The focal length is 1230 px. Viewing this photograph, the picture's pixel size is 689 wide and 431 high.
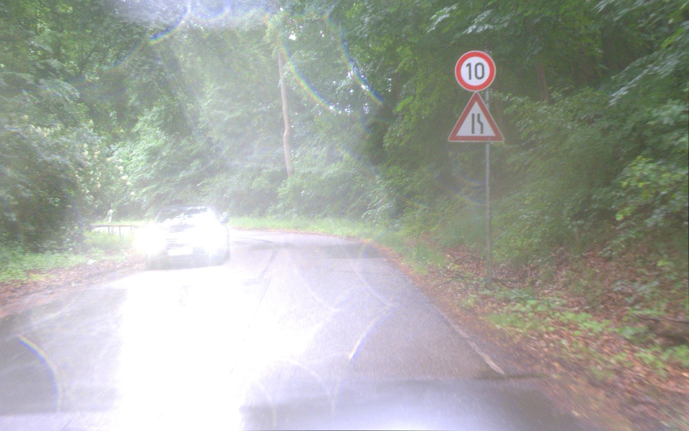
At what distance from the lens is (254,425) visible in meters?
8.21

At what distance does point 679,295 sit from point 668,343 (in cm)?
209

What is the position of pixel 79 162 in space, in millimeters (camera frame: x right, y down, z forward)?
(-6629, -1207, 31034)

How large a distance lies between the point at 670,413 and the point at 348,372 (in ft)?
10.0

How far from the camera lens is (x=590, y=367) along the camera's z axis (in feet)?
34.9

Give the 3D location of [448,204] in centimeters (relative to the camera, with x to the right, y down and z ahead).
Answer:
(404, -27, 4686)

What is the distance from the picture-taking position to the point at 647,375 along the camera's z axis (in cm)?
1044

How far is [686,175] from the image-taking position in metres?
15.8

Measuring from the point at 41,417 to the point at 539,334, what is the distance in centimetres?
605

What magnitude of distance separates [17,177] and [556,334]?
2242 cm

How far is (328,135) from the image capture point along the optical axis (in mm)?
68387

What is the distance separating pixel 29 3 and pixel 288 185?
3681cm

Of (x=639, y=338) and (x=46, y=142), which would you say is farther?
(x=46, y=142)

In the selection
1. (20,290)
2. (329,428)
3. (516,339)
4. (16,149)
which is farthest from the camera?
(16,149)

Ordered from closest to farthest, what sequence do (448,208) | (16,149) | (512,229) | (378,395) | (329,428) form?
(329,428) < (378,395) < (512,229) < (16,149) < (448,208)

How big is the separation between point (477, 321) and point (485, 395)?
550 centimetres

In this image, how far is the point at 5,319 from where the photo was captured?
619 inches

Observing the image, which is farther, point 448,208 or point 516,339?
point 448,208

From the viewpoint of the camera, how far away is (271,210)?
244 ft

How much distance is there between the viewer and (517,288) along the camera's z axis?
18751 mm

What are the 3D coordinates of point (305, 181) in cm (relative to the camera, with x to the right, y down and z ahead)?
(-199, -160, 6606)

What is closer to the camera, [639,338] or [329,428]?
[329,428]

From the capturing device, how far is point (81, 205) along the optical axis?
41.9m
